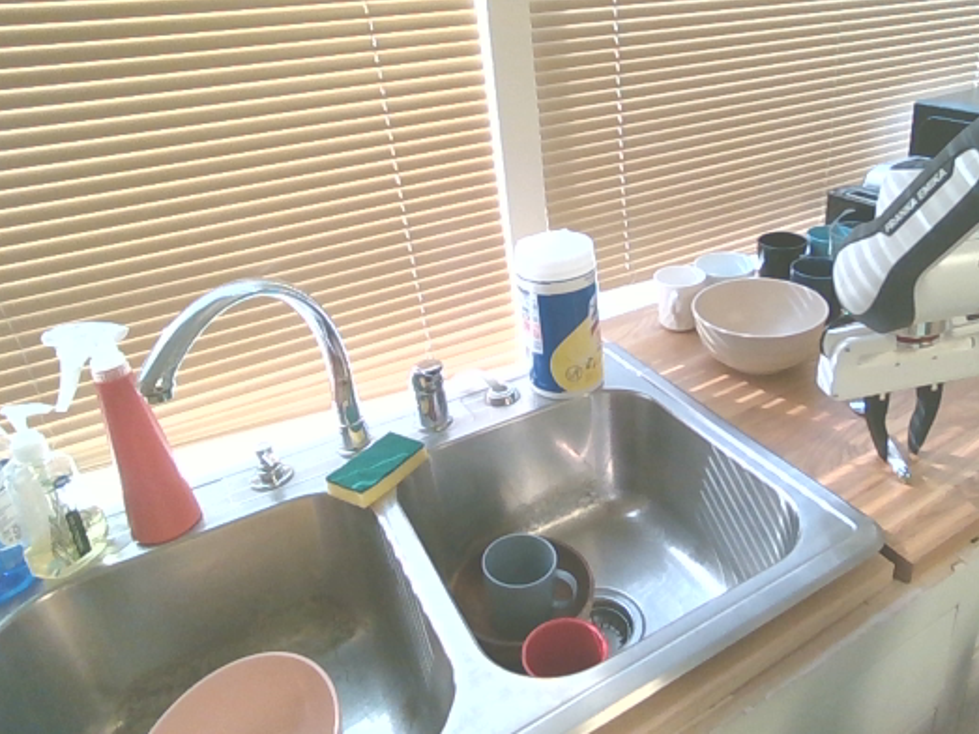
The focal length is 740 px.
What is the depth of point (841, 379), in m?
0.801
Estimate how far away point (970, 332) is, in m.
0.803
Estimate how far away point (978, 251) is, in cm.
64.5
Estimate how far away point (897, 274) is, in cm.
61.5
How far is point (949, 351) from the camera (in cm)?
81.4
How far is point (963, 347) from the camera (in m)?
0.818
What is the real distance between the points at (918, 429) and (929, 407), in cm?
3.8
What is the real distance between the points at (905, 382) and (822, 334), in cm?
11.4
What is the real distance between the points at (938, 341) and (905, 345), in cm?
4.8
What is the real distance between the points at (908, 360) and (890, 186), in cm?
19.9
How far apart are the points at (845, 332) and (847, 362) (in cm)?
3.2
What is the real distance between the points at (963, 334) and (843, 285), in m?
0.225
